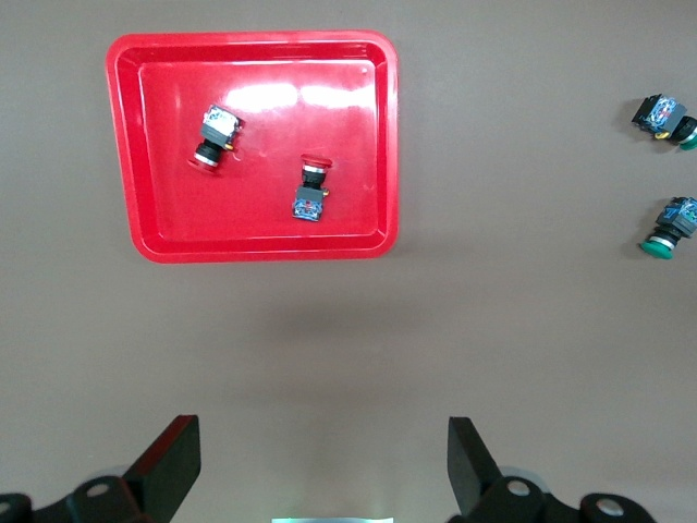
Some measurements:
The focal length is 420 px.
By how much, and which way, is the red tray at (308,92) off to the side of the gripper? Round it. Left 4 centimetres.
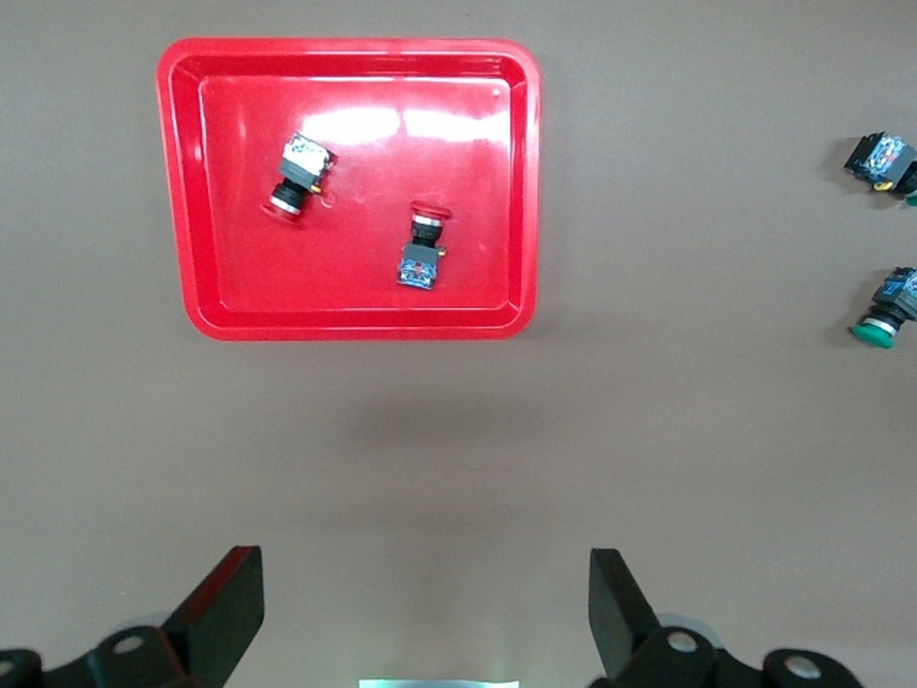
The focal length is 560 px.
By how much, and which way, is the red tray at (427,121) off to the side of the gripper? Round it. Left 2 centimetres.
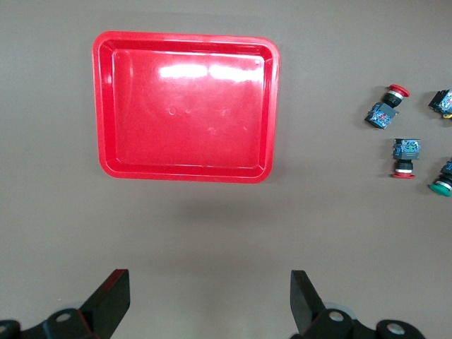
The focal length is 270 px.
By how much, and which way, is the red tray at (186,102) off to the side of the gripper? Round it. Left 7 centimetres.
